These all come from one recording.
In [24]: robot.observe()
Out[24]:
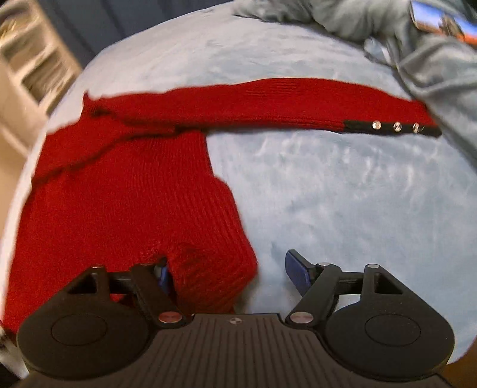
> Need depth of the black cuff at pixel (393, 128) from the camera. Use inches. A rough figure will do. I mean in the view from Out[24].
9
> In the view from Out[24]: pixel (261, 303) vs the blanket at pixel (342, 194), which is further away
blanket at pixel (342, 194)
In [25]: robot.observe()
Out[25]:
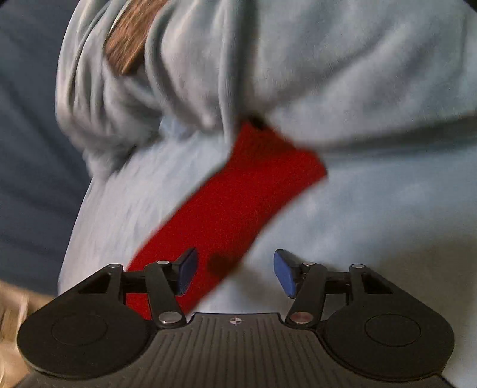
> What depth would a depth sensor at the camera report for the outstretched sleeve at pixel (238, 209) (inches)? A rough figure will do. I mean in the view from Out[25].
7
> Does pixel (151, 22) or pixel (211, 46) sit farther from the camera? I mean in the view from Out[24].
pixel (151, 22)
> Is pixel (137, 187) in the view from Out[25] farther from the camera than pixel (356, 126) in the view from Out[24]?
yes
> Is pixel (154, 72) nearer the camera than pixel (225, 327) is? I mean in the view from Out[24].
no
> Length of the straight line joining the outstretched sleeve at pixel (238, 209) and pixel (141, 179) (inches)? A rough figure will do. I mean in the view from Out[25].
11
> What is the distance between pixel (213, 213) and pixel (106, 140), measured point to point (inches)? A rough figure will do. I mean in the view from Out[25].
17
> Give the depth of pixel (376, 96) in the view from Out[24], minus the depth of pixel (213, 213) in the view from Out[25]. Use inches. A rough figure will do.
3
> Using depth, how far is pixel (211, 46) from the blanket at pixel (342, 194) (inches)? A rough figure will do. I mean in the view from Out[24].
21
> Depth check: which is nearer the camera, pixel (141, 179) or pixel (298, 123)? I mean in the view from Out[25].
pixel (298, 123)
